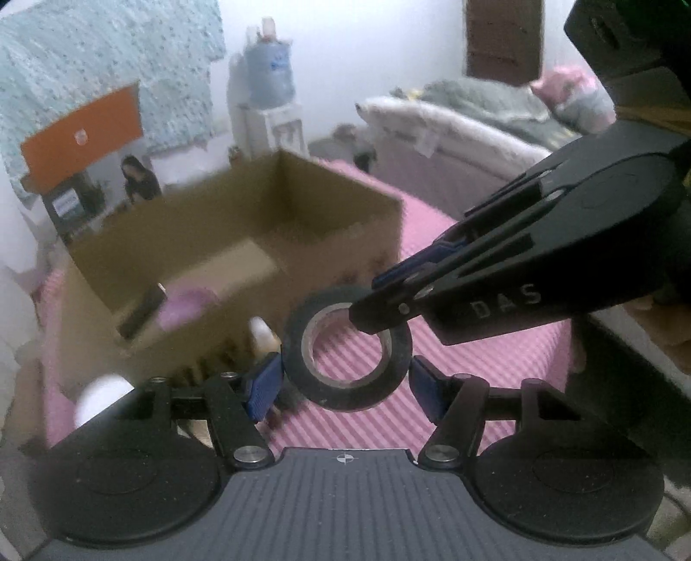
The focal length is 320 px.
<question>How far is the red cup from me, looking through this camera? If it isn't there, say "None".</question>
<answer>None</answer>
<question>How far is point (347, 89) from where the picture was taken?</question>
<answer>193.8 cm</answer>
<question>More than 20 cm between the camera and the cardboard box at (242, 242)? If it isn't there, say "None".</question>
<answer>yes</answer>
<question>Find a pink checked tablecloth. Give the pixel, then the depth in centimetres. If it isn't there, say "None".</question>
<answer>(475, 358), 27.3 cm</answer>
